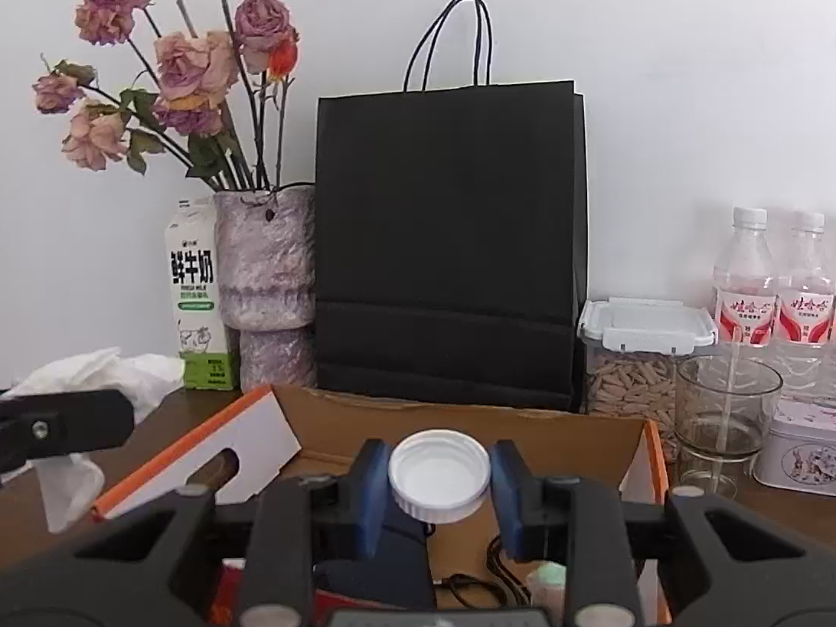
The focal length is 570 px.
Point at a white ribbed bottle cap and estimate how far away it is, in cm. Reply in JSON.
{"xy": [440, 475], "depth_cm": 11.9}
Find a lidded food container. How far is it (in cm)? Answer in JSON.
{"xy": [641, 356], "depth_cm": 45.8}
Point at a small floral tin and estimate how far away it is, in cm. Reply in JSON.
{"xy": [818, 448], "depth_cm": 39.0}
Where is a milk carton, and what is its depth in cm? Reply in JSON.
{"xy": [197, 302], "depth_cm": 63.7}
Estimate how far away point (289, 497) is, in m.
0.090
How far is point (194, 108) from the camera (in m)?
0.447
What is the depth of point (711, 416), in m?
0.386
